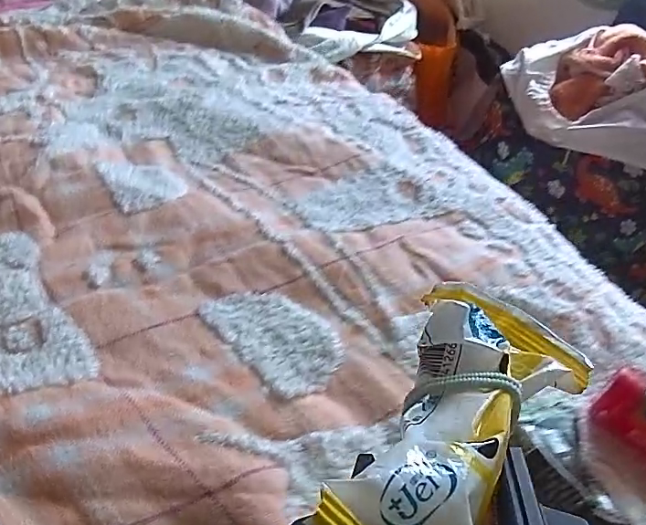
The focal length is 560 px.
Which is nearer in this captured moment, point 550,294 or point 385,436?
point 385,436

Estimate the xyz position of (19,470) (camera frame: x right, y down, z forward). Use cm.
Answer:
(-9.6, 5.8, 14.6)

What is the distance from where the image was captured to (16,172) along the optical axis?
271mm

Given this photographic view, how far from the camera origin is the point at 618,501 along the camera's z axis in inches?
7.97

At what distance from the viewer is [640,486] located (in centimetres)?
21.2

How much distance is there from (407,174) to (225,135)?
0.120 metres

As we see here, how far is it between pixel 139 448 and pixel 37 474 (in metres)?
0.034

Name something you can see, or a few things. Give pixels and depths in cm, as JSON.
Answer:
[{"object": "bedspread", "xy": [66, 271], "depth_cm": 22.4}, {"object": "yellow-white wrapper", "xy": [451, 481], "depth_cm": 8.6}]

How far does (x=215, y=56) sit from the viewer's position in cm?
46.7

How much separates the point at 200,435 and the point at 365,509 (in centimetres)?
10.5

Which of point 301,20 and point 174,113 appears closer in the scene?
point 174,113

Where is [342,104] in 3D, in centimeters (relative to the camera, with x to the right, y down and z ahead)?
(1.2, -12.8, 44.4)

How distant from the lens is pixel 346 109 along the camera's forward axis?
17.36 inches

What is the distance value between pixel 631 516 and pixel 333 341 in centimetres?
15.2

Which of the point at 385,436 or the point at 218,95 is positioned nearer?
the point at 385,436

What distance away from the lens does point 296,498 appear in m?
0.166

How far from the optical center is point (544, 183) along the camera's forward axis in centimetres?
108.1

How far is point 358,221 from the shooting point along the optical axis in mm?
304
